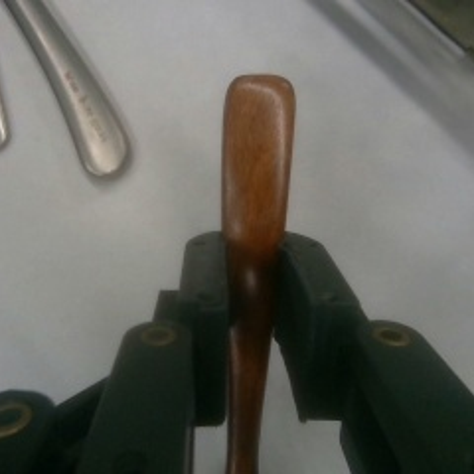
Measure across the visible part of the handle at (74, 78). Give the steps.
Real size ≈ 1.4 cm
Edge pixels: (53, 89), (89, 71)
Apparent size = √((89 - 53)² + (89 - 71)²) = 40 px
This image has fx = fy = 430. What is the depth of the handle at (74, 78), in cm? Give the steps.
Distance from the camera = focal length · real size / apparent size = 430 · 1.4 / 40 = 15.1 cm
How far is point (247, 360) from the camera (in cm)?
9.2
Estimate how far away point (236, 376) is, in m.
0.09
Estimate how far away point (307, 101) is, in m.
0.15
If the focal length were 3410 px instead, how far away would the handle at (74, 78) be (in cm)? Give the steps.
Distance from the camera = focal length · real size / apparent size = 3410 · 1.4 / 40 = 119.3 cm
